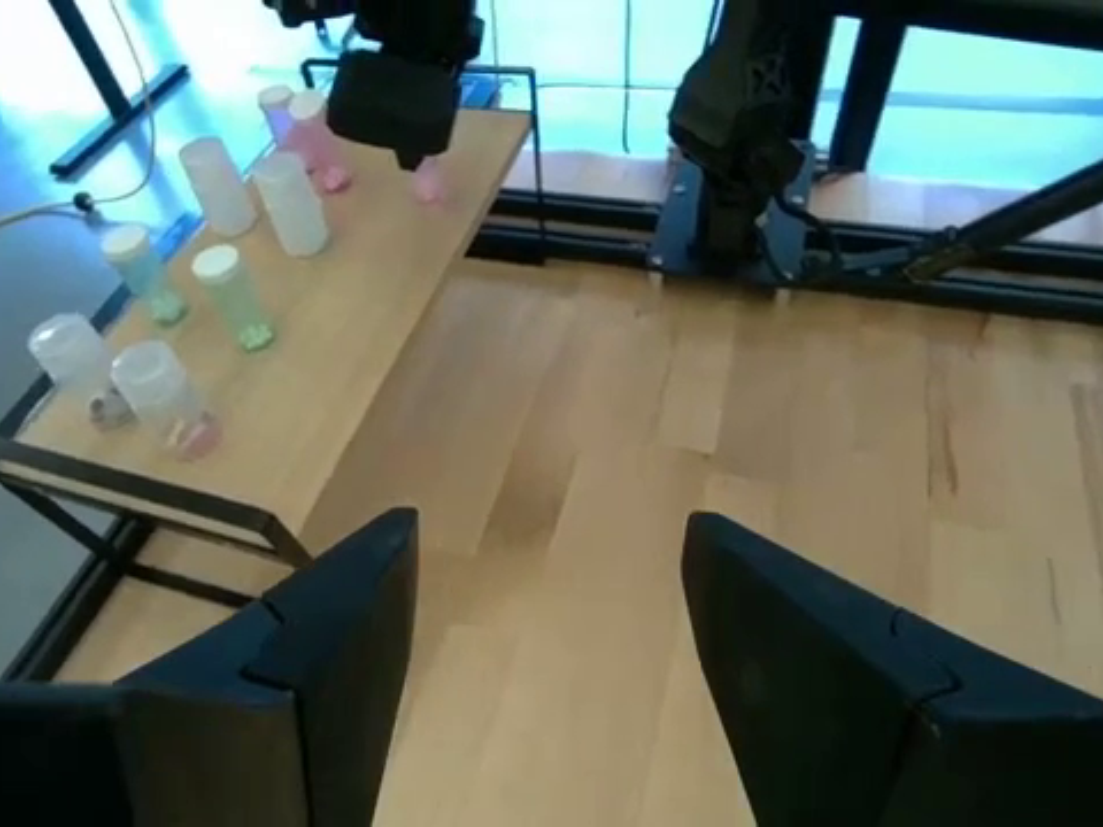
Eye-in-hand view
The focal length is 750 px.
A grasp on the translucent white bottle at (150, 377) requires a jaw opening of about 3.2 cm.
The translucent white bottle at (150, 377) has a depth from the camera of 36.5 cm.
Tip to tip, the translucent white bottle at (150, 377) measures about 6.6 cm.
As the crow flies, the translucent white bottle at (150, 377) to the white cap at (125, 240) is 12.0 cm.
